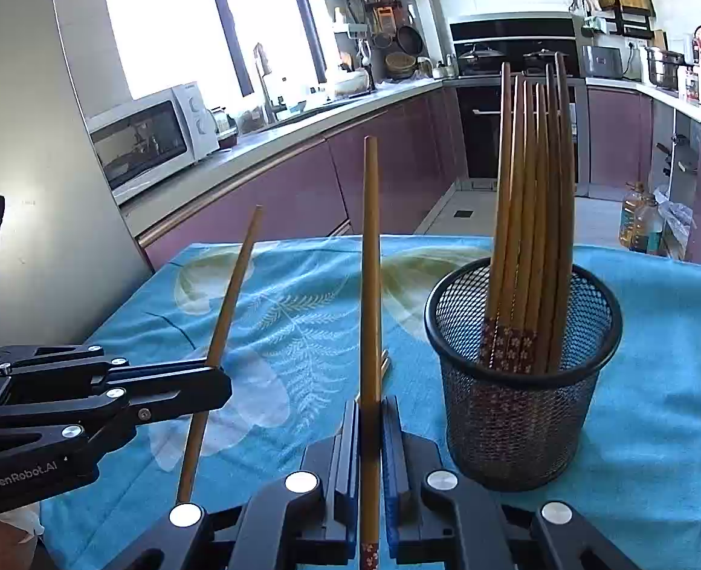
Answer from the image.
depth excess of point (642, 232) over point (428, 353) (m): 1.023
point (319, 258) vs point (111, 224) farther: point (111, 224)
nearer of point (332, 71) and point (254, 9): point (254, 9)
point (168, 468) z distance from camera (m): 0.229
